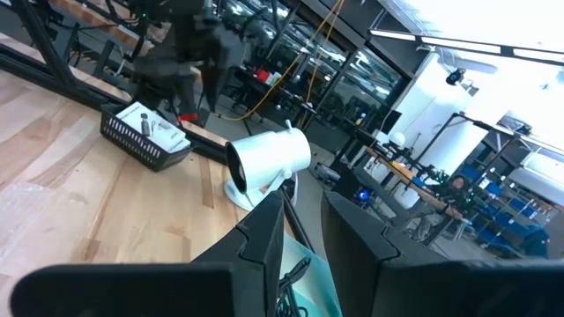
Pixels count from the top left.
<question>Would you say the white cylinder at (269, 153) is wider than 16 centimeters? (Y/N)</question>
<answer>N.</answer>
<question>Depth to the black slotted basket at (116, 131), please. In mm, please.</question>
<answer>Roughly 496 millimeters.</answer>
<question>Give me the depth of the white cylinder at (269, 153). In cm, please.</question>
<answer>Roughly 54.8 centimeters.</answer>
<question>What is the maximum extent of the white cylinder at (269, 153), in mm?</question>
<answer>Roughly 172 millimeters.</answer>
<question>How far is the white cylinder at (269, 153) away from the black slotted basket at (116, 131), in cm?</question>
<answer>Roughly 27.1 centimeters.</answer>
